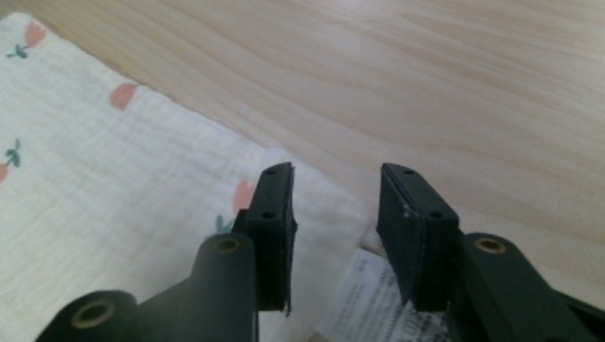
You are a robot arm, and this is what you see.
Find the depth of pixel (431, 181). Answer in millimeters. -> 124 millimeters
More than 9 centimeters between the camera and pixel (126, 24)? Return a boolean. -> true
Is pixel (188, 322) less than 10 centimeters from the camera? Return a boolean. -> true
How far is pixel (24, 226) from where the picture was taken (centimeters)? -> 14.9 centimeters
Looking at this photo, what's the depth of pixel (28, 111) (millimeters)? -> 183 millimeters
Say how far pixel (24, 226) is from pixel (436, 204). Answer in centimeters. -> 16.9 centimeters
